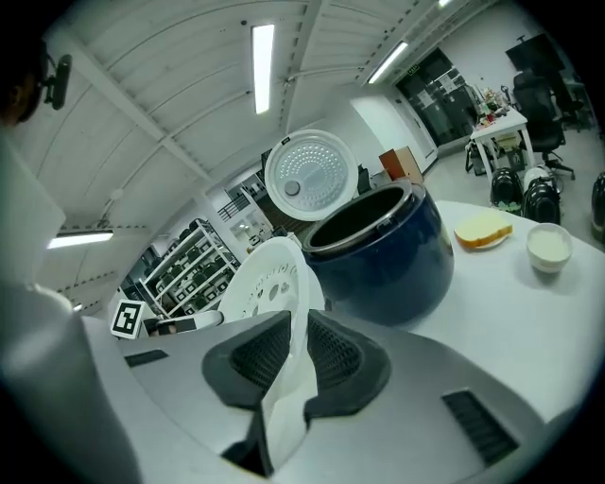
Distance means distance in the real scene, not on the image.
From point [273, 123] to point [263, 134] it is 0.35 metres.
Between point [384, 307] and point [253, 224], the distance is 5.69 metres.
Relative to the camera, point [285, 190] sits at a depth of 0.40 metres.
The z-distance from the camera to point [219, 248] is 2.48 metres.
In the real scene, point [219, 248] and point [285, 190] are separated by 2.57 metres, point to point.
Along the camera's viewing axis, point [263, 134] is 2.72 metres out.
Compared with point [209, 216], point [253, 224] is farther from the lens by 2.76 metres.
